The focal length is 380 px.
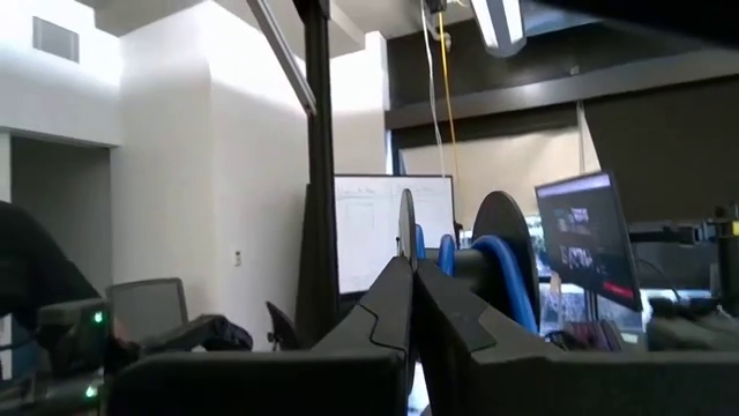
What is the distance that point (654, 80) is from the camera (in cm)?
277.4

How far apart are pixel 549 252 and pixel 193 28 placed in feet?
9.67

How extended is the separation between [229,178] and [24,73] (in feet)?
4.83

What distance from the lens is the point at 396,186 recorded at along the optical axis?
3183 mm

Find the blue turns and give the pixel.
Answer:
(514,284)

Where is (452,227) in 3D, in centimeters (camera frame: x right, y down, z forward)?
(68.7, 16.0, 336.8)

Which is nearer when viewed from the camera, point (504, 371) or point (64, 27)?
point (504, 371)

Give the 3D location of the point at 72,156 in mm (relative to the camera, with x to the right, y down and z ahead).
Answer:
(-2416, -419, 2930)

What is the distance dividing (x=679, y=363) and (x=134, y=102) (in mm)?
3708

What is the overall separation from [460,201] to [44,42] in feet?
11.27

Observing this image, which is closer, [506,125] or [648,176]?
[648,176]

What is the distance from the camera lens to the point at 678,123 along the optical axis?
2.71 meters

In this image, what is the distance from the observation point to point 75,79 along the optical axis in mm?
2761

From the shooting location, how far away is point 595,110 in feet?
9.67

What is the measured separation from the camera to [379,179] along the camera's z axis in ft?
10.20

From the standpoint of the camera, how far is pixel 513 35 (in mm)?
2018

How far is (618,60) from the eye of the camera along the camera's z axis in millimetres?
2893
